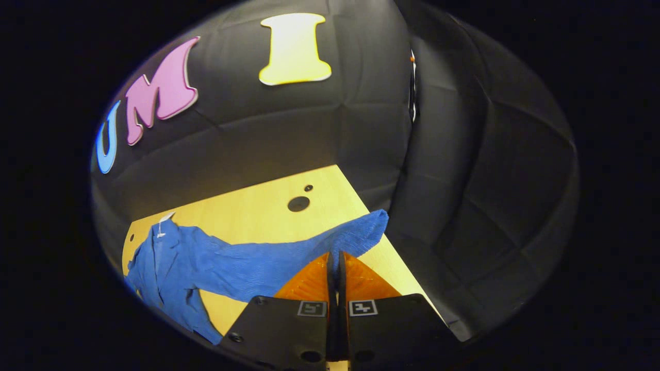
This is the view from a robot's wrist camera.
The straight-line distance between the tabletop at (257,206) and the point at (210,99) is 34.5 cm.
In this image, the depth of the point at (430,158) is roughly 49.0 cm.
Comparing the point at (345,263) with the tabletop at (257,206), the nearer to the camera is the point at (345,263).
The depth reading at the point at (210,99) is 25.4 cm.
